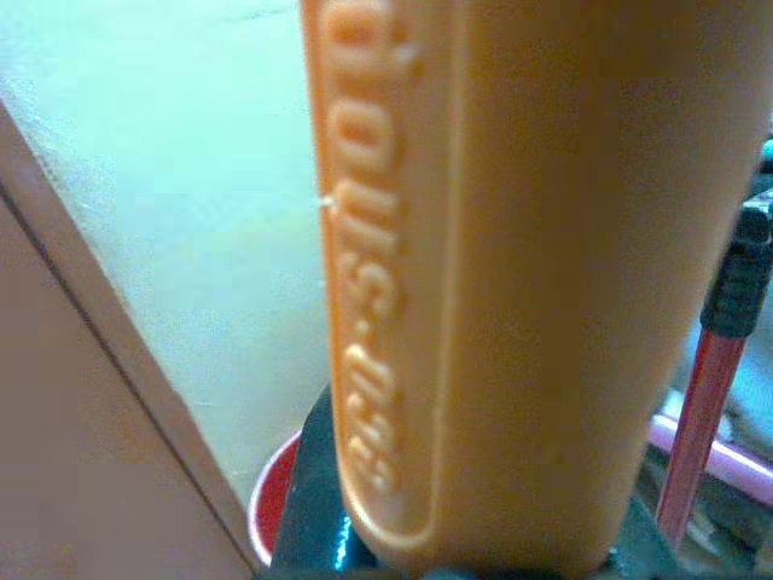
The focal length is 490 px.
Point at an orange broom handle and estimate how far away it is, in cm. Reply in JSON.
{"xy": [482, 278], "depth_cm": 5.4}
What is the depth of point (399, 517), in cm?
7.0
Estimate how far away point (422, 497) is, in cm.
6.8
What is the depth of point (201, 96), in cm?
47.3
